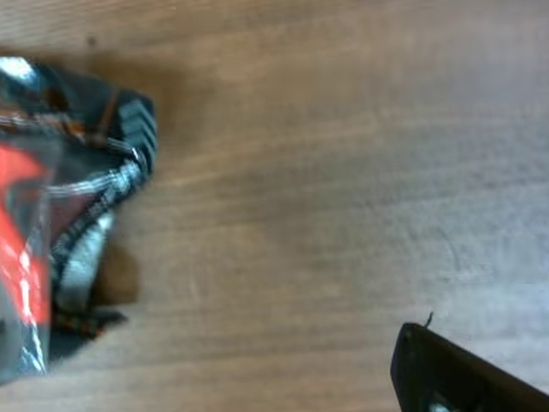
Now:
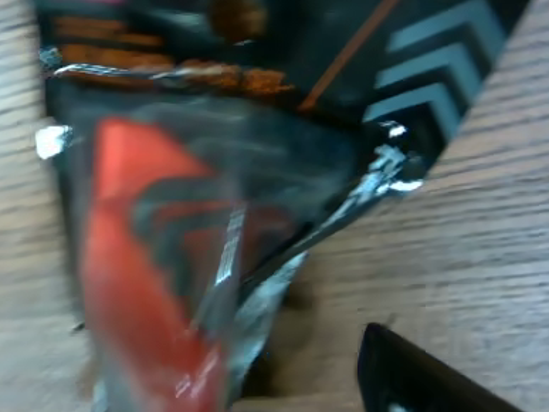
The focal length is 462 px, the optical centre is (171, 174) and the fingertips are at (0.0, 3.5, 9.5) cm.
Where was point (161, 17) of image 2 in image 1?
[18, 95]
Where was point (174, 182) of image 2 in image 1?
[25, 180]
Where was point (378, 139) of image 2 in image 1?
[122, 158]
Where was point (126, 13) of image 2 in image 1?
[0, 93]
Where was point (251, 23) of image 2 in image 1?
[61, 100]
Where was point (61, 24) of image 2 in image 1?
out of view
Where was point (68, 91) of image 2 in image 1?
out of view
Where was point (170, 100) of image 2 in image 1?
[25, 137]
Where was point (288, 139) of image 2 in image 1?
[83, 157]
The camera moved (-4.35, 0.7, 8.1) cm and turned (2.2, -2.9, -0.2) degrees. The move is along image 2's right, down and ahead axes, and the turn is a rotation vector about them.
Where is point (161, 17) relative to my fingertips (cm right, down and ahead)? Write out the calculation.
In image 1: (18, 95)
Lens distortion: small
Without the rotation = (18, 95) rotated by (-2.2, 2.9, 0.2) degrees = (45, 114)
Parallax in x = 45 − 161 = -116 px
Pixels from centre = 45 − 171 = -126 px
Depth = (focal length × move right − pixels from centre × move ahead) / parallax = (462 × (-4.35) − (-126) × 8.1) / (-116) = (-2009.7 − (-1020.6)) / (-116) = -989.1 / (-116) = 8.5 cm
Right of the camera = (x − centre x) × depth / focal length = (161 − 171) × 8.5 / 462 = -0.2 cm
Down from the camera = (y − centre y) × depth / focal length = (17 − 174) × 8.5 / 462 = -2.9 cm
From the fingertips = (right, down, depth) − fingertips = (-0.2, -2.9, 8.5) − (0.0, 3.5, 9.5) = (-0.2, -6.4, -1.0) cm
Is that point where the fingertips would close? no
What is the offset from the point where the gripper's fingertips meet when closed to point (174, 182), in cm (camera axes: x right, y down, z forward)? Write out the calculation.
In image 1: (25, 180)
Lens distortion: small
Without the rotation = (25, 180) rotated by (-2.2, 2.9, 0.2) degrees = (50, 197)
Parallax in x = 50 − 174 = -124 px
Pixels from centre = 50 − 171 = -121 px
Depth = (focal length × move right − pixels from centre × move ahead) / parallax = (462 × (-4.35) − (-121) × 8.1) / (-124) = (-2009.7 − (-980.1)) / (-124) = -1029.6 / (-124) = 8.3 cm
Right of the camera = (x − centre x) × depth / focal length = (174 − 171) × 8.3 / 462 = 0.1 cm
Down from the camera = (y − centre y) × depth / focal length = (182 − 174) × 8.3 / 462 = 0.1 cm
From the fingertips = (right, down, depth) − fingertips = (0.1, 0.1, 8.3) − (0.0, 3.5, 9.5) = (0.1, -3.4, -1.2) cm
Is that point where the fingertips would close? no
